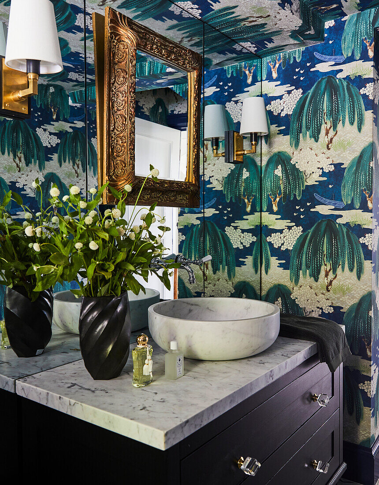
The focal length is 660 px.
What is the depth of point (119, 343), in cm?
171.0
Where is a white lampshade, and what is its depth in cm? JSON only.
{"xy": [254, 117], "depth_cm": 268.1}
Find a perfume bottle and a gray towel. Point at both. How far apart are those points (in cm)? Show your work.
Perfume bottle: pixel (142, 362), depth: about 168.7 cm
Gray towel: pixel (319, 335), depth: about 208.5 cm
Offset in the image plane: about 53.4 cm
Depth offset = 208.5 - 168.7 = 39.8 cm
Straight-line distance = sqrt(offset in the image plane^2 + depth offset^2) = sqrt(53.4^2 + 39.8^2) = 66.6 cm
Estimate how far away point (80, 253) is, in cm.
167.1
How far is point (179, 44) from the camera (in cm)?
231.2
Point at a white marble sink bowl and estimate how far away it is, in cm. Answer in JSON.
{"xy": [214, 326], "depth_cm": 179.3}
